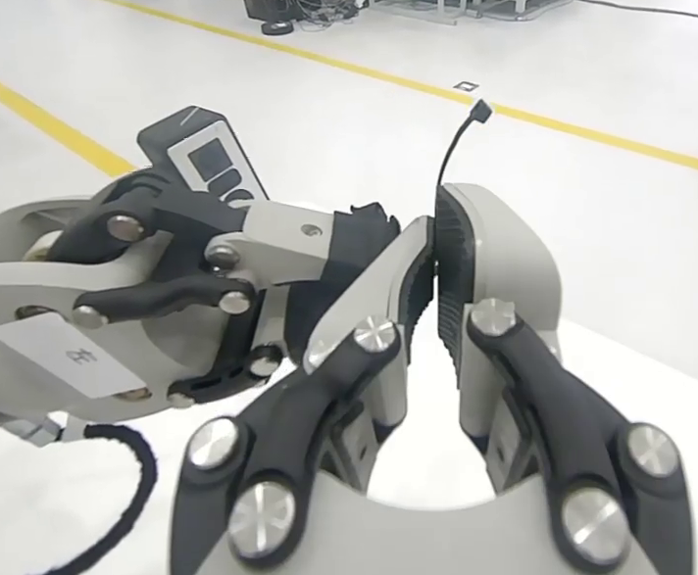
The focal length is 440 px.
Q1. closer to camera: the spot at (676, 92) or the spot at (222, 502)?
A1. The spot at (222, 502)

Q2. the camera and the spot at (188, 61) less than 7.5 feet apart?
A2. No

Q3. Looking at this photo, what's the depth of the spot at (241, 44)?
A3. 10.4 feet

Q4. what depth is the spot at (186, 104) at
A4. 8.3 feet

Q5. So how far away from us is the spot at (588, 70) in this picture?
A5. 7.7 feet

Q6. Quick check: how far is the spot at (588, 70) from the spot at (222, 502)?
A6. 10.1 feet

